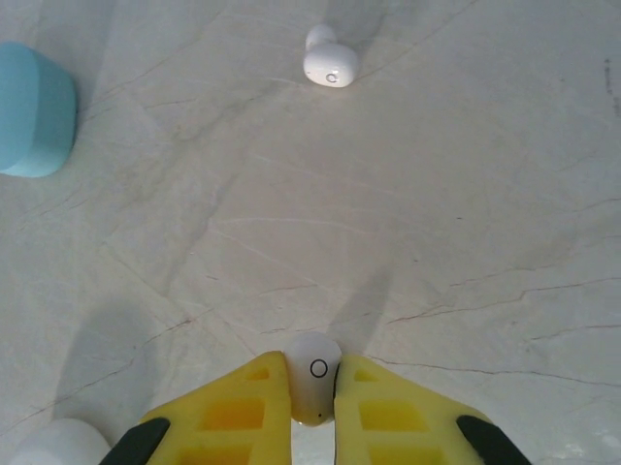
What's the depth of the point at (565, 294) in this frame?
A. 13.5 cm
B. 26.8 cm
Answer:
A. 13.5 cm
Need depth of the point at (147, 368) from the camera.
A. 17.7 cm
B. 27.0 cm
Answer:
A. 17.7 cm
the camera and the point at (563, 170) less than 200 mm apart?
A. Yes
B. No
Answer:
A. Yes
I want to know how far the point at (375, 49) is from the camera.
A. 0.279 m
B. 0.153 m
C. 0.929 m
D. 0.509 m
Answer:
B. 0.153 m
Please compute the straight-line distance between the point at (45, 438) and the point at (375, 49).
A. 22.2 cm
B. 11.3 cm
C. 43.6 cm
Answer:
A. 22.2 cm
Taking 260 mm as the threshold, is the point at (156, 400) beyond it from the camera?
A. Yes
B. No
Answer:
B. No
